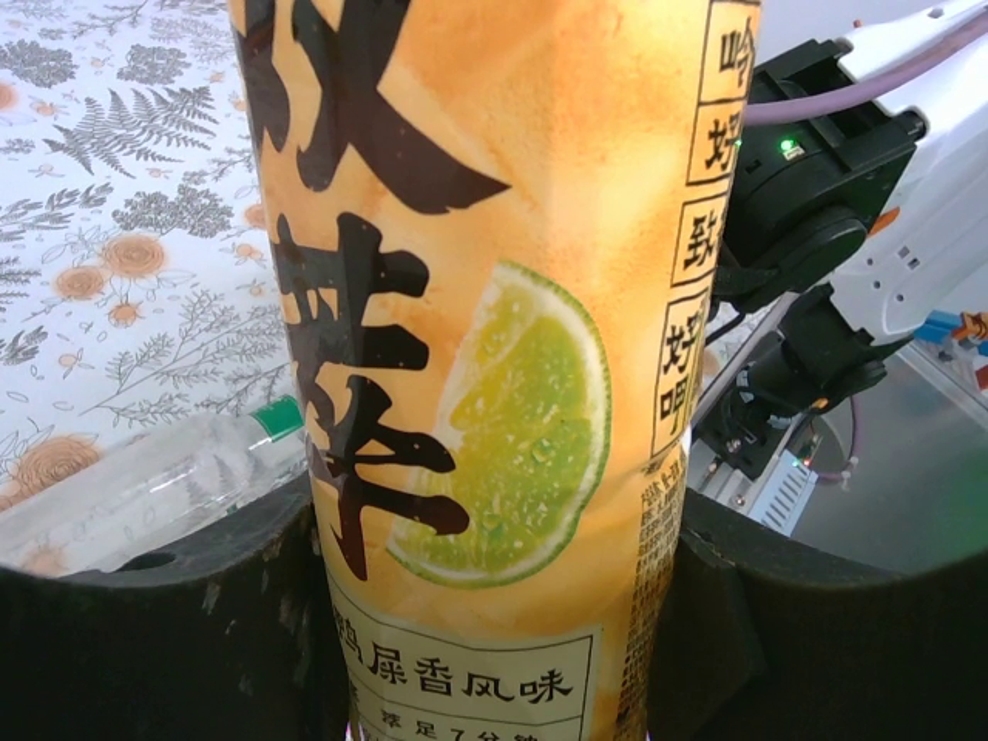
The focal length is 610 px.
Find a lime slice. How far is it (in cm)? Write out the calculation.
Pixel: (522, 428)
Endpoints: (441, 410), (603, 469)
Apparent size = √((603 − 441)² + (469 − 410)²) = 172 px
True size ≈ 1.9 cm
Distance from the camera = focal length × true size ÷ apparent size = 610 × 1.9 ÷ 172 = 6.7 cm
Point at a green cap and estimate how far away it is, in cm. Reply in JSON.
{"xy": [280, 417], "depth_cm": 36.0}
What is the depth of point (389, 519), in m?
0.07
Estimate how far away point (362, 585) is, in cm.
7.8
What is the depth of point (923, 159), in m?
0.23
